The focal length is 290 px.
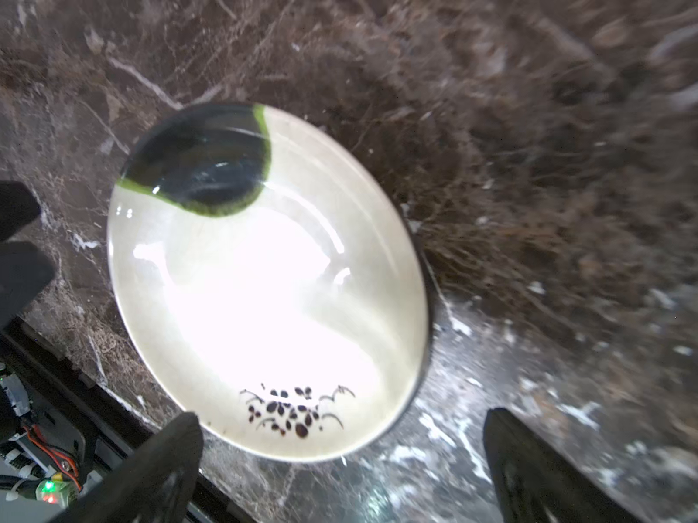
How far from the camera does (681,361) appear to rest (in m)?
0.111

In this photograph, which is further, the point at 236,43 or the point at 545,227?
the point at 236,43

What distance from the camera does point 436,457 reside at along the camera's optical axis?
0.151 meters

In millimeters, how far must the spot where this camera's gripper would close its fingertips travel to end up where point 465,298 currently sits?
74

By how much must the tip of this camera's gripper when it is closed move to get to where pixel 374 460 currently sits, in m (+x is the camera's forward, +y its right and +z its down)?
(0.069, 0.016, 0.053)

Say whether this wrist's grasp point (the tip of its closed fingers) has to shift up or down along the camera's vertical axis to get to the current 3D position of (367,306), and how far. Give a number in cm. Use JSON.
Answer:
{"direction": "up", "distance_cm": 3.2}

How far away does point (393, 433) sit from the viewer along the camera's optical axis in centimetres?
15.7

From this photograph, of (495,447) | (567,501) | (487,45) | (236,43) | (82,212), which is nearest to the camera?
(567,501)

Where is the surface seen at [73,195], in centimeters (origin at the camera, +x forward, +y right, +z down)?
(20.3, -19.5, -4.4)

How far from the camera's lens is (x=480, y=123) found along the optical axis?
0.382 ft

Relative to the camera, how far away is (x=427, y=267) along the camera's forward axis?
0.438ft

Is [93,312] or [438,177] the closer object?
[438,177]

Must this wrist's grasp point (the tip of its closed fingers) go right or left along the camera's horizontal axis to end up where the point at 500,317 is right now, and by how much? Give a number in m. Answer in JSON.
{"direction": "right", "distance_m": 0.068}

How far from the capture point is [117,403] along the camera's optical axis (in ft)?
0.802

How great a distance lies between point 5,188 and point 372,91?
0.167 meters

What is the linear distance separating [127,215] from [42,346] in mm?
235

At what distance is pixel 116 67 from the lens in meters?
0.169

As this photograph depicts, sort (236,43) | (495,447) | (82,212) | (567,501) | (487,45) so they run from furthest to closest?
(82,212) → (236,43) → (487,45) → (495,447) → (567,501)

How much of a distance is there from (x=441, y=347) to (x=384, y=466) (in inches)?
2.98

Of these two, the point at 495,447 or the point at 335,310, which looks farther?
the point at 335,310

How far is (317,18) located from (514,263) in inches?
5.11

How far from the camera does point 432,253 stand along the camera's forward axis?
131 millimetres

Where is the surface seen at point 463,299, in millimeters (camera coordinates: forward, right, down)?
(131, 51, 16)

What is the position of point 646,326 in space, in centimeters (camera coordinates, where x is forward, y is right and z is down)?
(11.2, 11.1, 2.3)

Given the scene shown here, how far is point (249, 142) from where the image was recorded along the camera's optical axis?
0.371ft

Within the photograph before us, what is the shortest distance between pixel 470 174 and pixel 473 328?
0.062m

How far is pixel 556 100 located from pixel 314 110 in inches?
3.80
